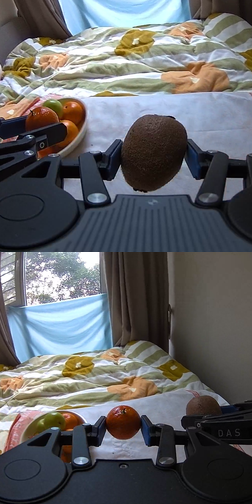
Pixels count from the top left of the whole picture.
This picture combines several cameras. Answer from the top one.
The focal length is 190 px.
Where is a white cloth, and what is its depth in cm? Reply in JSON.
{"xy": [213, 115], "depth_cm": 38.2}
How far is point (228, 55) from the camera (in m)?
0.809
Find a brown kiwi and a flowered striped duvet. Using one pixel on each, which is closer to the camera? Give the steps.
Brown kiwi: pixel (153, 153), depth ≈ 11.1 cm
Flowered striped duvet: pixel (137, 61), depth ≈ 95.6 cm
Depths: 11.1 < 95.6
Closer to the camera: brown kiwi
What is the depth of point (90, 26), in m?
1.627
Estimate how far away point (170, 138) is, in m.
0.117
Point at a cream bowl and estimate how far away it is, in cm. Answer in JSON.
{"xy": [82, 131], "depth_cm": 36.5}
